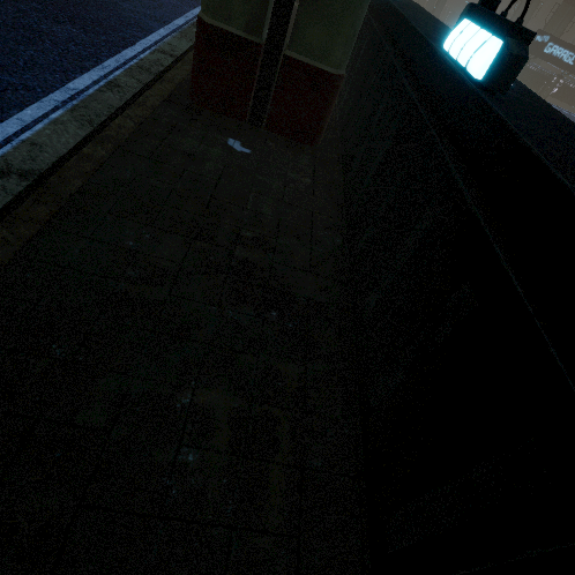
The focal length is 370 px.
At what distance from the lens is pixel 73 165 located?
4005 millimetres

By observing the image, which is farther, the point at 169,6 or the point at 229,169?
the point at 169,6

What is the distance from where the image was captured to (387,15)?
262 inches

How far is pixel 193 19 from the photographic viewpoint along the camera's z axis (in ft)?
32.0

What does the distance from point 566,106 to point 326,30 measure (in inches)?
2887

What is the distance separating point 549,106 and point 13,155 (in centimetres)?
527

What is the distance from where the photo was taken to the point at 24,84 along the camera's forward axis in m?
4.91

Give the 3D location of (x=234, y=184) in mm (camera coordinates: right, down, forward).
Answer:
(-660, -1305, 4789)

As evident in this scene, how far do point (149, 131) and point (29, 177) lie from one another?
1789 millimetres

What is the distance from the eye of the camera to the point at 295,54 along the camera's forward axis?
5.55 metres

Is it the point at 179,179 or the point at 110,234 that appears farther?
the point at 179,179

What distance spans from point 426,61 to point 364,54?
3.31 meters

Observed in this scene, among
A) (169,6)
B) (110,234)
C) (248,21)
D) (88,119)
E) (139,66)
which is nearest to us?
(110,234)

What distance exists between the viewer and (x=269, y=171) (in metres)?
5.32

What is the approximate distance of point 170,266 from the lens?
342 centimetres

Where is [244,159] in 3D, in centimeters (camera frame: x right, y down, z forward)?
(-60, -178, 533)

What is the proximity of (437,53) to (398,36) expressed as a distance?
6.75 feet

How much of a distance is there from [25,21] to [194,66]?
9.75 ft

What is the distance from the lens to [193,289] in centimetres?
331

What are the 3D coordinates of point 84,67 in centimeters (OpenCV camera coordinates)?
(-301, -327, 582)

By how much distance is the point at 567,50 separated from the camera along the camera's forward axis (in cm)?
4032

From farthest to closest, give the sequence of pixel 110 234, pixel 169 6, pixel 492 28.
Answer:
pixel 169 6 > pixel 110 234 > pixel 492 28

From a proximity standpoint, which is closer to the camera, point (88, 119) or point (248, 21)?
point (88, 119)
